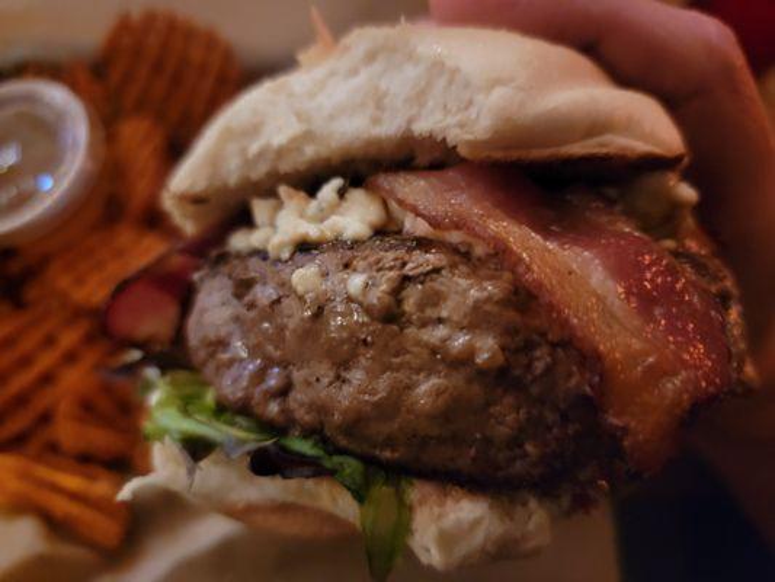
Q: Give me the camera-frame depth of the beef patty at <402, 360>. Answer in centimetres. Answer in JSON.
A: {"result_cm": 22.8}
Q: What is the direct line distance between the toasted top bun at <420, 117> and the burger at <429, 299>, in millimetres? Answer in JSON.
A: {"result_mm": 35}
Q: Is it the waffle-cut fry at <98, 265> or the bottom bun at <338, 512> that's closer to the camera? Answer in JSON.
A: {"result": "bottom bun"}
